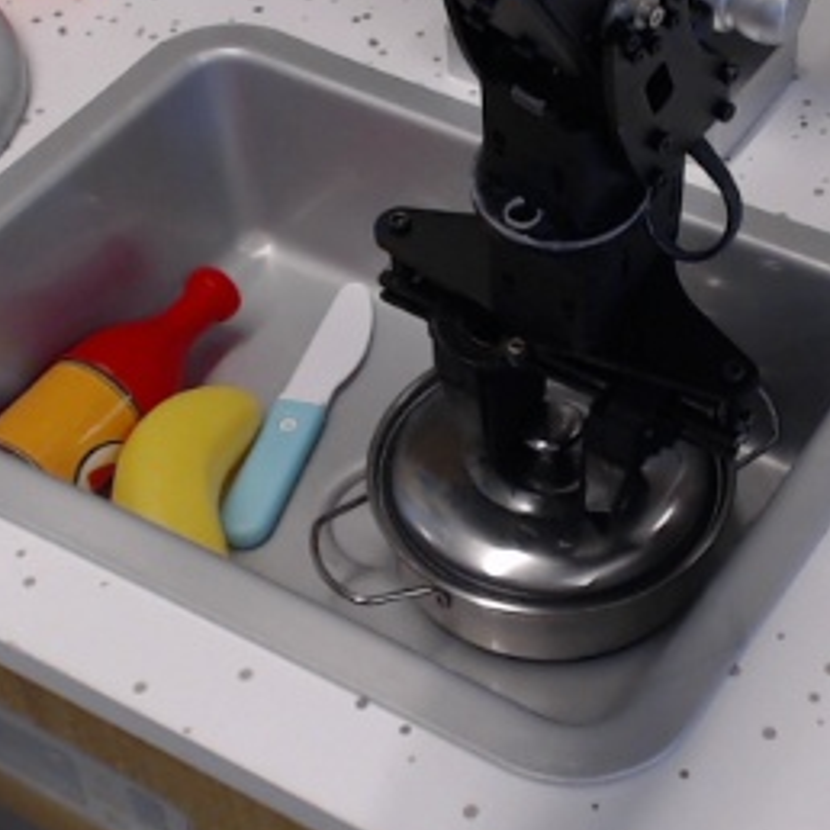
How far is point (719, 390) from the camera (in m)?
0.458
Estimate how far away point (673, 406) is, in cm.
47.7
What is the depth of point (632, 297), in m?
0.474
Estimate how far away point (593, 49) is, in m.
0.378
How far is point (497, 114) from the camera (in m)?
0.416
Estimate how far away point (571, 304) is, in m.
0.452
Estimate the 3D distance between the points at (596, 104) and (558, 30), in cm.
4.2
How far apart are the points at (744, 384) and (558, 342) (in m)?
0.045
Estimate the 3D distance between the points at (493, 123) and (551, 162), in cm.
1.6
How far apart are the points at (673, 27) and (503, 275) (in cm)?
9.0
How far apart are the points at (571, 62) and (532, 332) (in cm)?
10.6
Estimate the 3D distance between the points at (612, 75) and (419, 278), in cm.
13.2
